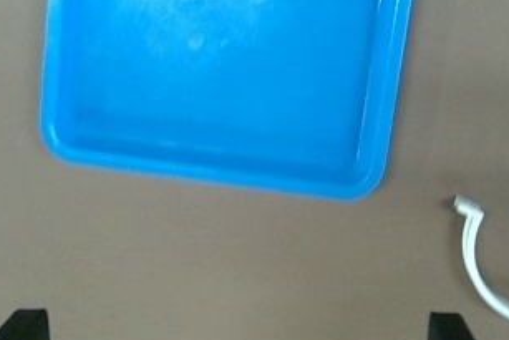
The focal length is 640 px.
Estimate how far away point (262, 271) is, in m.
0.659
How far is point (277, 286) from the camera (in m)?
0.662
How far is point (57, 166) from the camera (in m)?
0.649
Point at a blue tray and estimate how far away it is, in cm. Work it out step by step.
Pixel: (222, 43)
Opposite edges: (47, 20), (402, 63)
Size in pixels = sqrt((402 - 47)^2 + (63 - 20)^2) = 358 px
Actual size ≈ 33.2 cm
Distance = focal length * actual size / size in pixels = 640 * 33.2 / 358 = 59.4 cm
